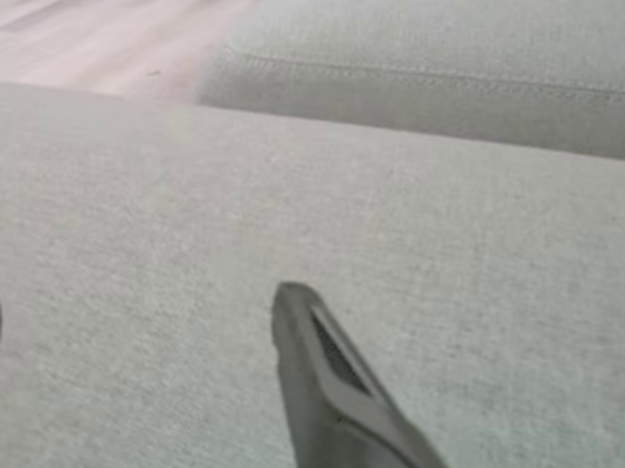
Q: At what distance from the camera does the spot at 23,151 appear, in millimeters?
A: That's 278 mm.
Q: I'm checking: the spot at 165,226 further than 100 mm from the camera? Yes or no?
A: yes
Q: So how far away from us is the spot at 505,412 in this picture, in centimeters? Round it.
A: It's 17 cm away.
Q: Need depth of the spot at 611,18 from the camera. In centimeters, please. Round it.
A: 54 cm or so.
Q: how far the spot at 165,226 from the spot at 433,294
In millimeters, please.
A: roughly 87 mm
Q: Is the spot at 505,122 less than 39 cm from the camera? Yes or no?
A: no
